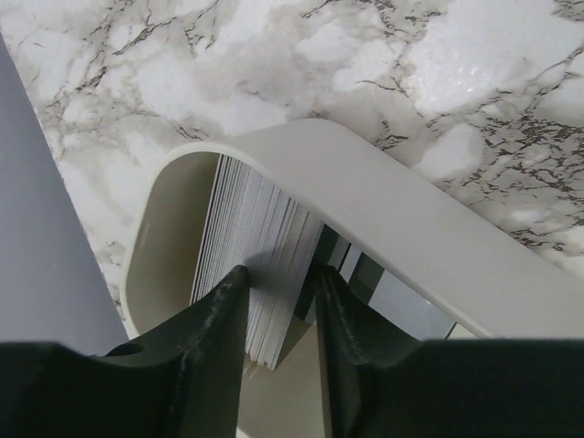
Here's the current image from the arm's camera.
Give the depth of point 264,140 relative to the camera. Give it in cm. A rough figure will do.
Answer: 12 cm or so.
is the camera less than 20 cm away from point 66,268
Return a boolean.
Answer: false
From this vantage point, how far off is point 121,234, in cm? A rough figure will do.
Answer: Somewhere near 27 cm.
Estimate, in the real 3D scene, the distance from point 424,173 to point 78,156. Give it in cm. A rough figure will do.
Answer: Roughly 22 cm.
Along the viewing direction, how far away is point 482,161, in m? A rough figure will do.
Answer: It's 0.15 m away.
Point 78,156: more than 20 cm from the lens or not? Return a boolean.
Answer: true
